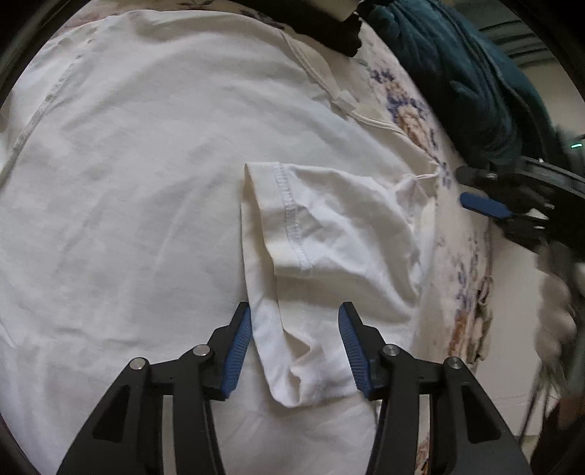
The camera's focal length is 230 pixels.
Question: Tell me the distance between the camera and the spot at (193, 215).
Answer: 111 millimetres

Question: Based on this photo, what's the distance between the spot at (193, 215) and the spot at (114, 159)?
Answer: 61 millimetres

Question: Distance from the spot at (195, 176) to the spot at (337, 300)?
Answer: 120 millimetres

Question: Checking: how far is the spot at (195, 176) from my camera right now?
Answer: 113 millimetres

